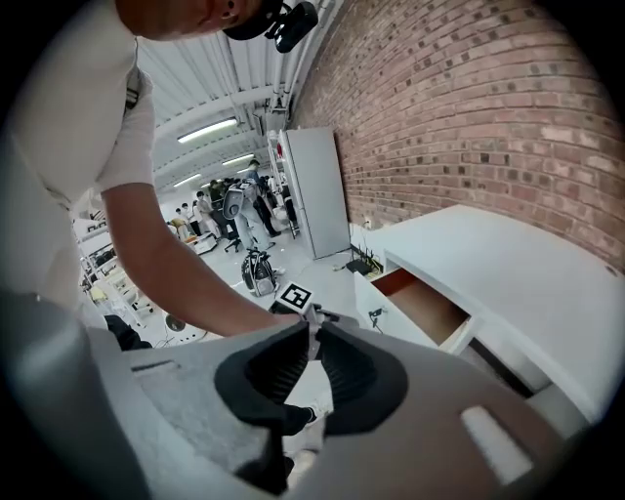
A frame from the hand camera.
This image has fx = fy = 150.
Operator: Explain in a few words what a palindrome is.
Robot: A word reading the same backwards
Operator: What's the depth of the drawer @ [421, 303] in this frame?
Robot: 0.40 m
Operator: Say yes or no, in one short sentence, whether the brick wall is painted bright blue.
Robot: No, the brick wall is reddish-brown.
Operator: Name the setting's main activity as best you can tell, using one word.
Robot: Demonstration
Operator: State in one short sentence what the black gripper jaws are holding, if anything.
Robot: The gripper doesn't appear to be holding anything.
